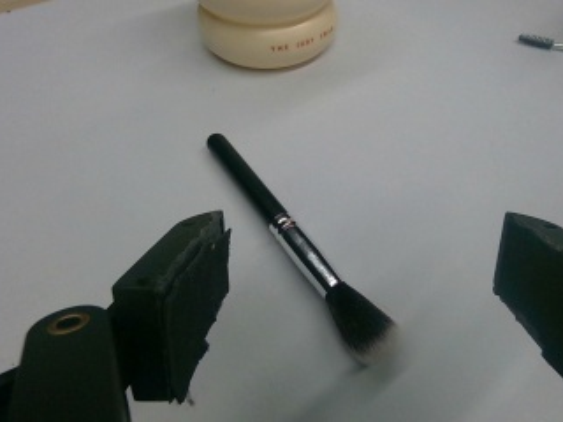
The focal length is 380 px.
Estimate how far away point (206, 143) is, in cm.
21.9
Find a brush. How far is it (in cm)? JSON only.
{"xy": [366, 327], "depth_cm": 15.6}
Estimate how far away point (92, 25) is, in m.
0.305
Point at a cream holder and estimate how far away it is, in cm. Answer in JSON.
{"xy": [275, 44], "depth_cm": 25.0}
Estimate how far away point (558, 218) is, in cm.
20.0
